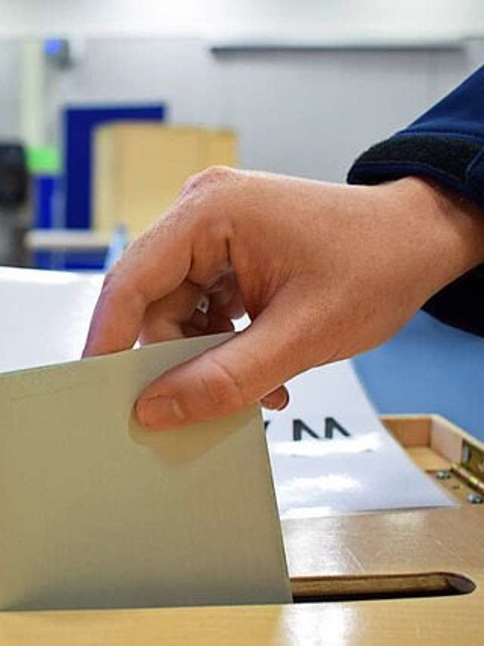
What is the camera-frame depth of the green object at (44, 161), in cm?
593.4
